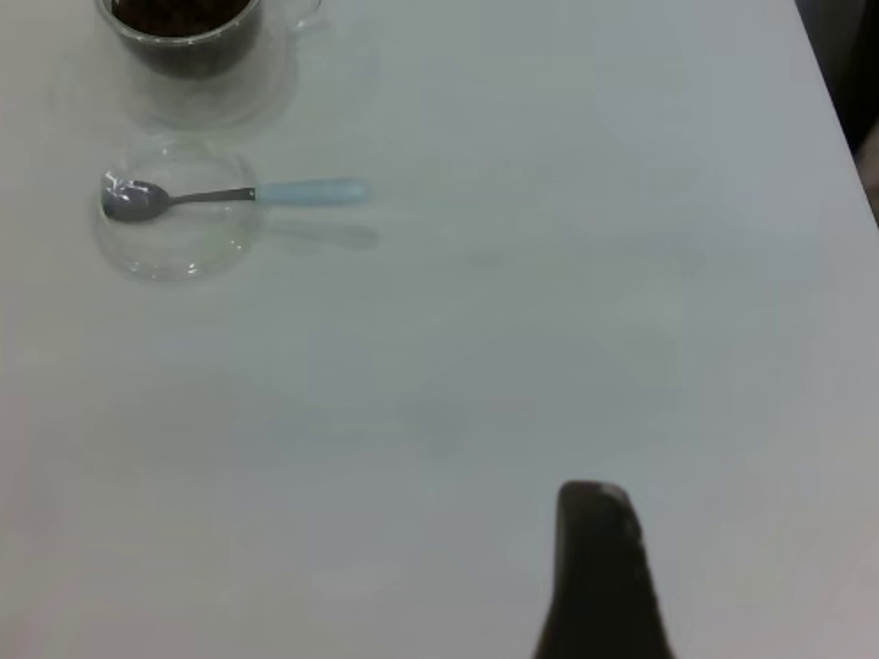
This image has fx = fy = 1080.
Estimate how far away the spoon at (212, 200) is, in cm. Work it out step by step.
Real span ≈ 13.7 cm
Edge pixels: (101, 202), (365, 199)
Apparent span = √((365 − 101)² + (202 − 199)²) = 264 px
Depth = focal length × real span / apparent span = 1080 × 13.7 / 264 = 56.0 cm
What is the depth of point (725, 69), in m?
0.610
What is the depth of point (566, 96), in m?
0.603
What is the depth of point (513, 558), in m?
0.468
